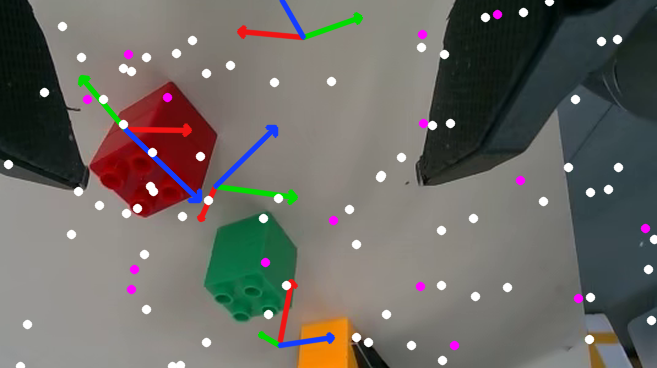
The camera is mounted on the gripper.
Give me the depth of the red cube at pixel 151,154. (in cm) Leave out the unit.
17.5

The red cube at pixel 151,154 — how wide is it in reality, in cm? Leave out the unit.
4.8

